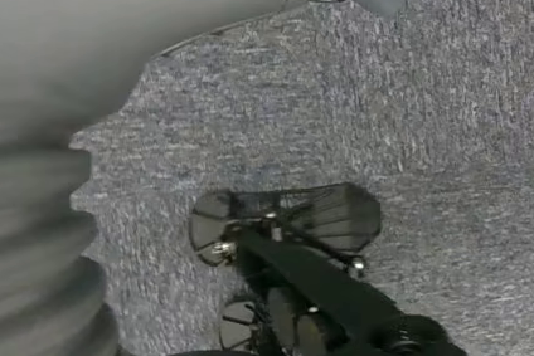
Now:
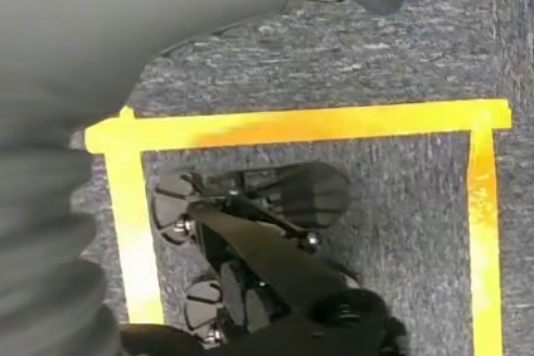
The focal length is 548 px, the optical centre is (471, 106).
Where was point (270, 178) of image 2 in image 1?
moved
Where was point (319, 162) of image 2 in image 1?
moved
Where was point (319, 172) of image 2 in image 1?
moved
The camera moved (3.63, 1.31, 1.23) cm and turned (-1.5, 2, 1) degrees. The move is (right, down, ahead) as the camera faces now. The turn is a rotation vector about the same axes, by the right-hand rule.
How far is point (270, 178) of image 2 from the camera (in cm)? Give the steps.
Match in image 1: it moved, so can't triangulate
Depth by eye ≈ 6.1 cm
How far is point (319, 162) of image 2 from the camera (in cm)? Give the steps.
Match in image 1: it moved, so can't triangulate
Depth by eye ≈ 6.2 cm
